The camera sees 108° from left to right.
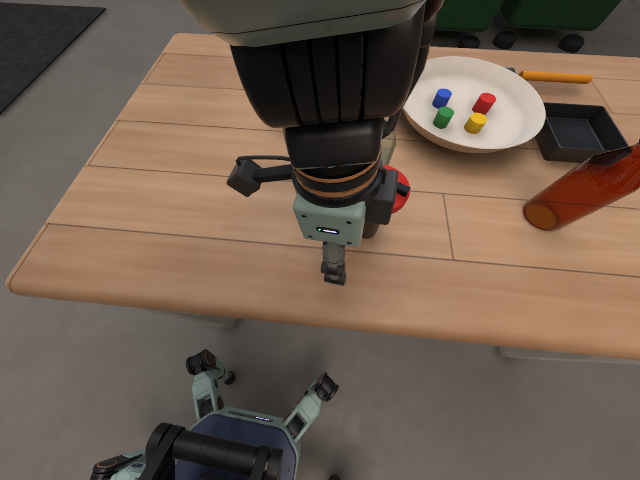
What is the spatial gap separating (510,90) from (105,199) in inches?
30.67

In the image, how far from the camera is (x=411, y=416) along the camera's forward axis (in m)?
0.880

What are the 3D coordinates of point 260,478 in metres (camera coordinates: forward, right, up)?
(0.411, -0.106, -0.423)

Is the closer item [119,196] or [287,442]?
[119,196]

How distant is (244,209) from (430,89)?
46.0cm

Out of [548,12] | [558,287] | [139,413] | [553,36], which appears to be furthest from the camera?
[553,36]

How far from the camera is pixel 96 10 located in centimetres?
217.8

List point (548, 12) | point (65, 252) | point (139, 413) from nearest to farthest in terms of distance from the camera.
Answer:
point (65, 252)
point (139, 413)
point (548, 12)

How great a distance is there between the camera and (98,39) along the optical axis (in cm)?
200.2

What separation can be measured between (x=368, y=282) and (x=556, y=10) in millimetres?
2804

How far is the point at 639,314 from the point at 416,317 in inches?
11.72

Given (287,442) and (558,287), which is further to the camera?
(287,442)

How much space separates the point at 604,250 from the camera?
0.347 metres

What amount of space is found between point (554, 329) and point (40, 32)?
12.310 feet

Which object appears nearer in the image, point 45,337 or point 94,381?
point 94,381

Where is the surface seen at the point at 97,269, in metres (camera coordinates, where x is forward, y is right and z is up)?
(0.335, -0.322, -0.043)

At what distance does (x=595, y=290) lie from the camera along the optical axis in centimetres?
32.2

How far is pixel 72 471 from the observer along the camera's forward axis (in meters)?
0.814

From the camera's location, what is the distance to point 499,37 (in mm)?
1912

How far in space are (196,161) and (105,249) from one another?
0.653 feet

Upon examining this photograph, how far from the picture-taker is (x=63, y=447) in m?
0.841

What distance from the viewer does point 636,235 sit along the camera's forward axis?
358 millimetres

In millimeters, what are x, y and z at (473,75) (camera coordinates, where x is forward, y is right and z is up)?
(490, 325, 348)
